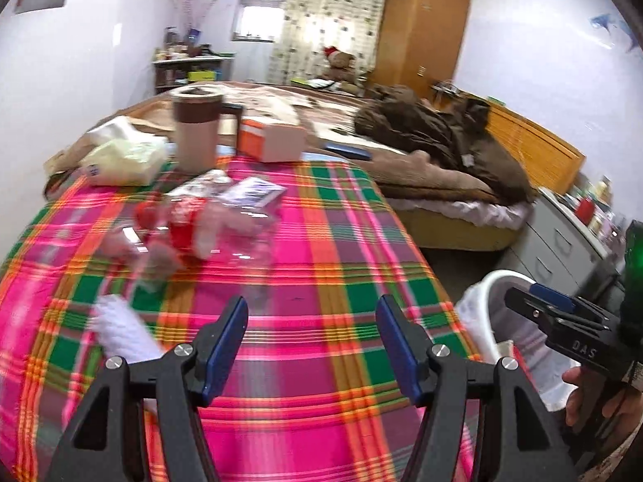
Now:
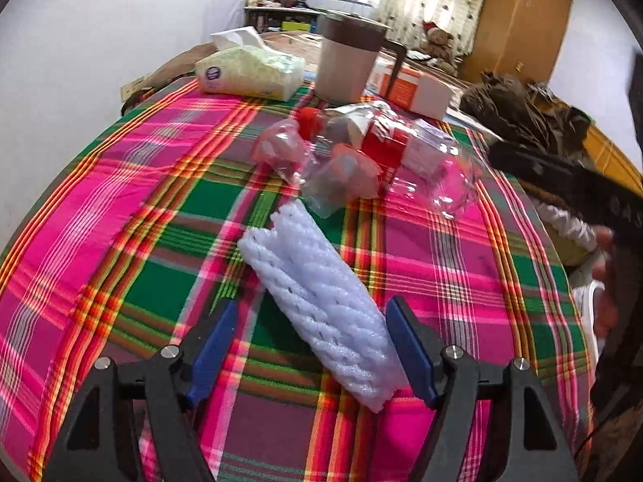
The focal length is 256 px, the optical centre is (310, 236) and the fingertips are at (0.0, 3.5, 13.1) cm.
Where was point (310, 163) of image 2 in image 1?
[141, 253]
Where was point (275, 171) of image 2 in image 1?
[123, 261]
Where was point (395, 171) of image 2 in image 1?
[193, 248]
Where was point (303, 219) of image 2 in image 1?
[114, 307]
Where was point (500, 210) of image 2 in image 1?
[340, 241]
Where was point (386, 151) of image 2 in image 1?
[186, 233]
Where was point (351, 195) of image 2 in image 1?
[165, 273]
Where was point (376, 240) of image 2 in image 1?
[189, 304]
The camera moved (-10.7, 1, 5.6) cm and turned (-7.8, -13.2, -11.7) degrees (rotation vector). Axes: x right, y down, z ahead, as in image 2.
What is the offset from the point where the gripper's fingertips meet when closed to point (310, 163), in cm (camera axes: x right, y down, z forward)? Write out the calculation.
Same point in image 1: (141, 253)
Lens distortion: too large to triangulate
Depth by eye ~ 17.2 cm
Right of the camera = (x - centre x) * depth / focal length = (310 - 310) * 17.2 / 256 = 0.0 cm
Down from the camera = (y - centre y) * depth / focal length = (163 - 236) * 17.2 / 256 = -4.9 cm
Offset = (right, down, depth) - fingertips = (0.0, -4.9, 17.2) - (0.0, 3.5, 13.1) = (0.0, -8.4, 4.1) cm
Would the fingertips close on that exact spot? no
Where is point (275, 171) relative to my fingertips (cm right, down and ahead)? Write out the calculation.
Same point in image 1: (123, 261)
Lens distortion: too large to triangulate
Depth by eye ~ 18.3 cm
Right of the camera ~ -2.6 cm
Down from the camera ~ -4.8 cm
Offset = (right, down, depth) - fingertips = (-2.6, -4.8, 18.3) - (0.0, 3.5, 13.1) = (-2.6, -8.3, 5.2) cm
Would the fingertips close on that exact spot? no
